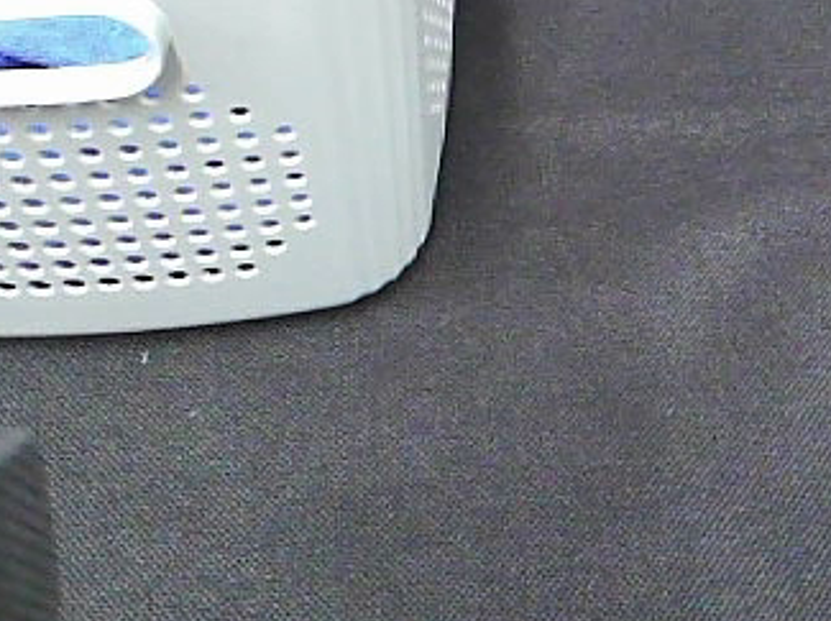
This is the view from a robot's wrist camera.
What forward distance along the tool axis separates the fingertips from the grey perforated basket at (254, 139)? 22.9 cm
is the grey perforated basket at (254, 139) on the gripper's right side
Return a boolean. false
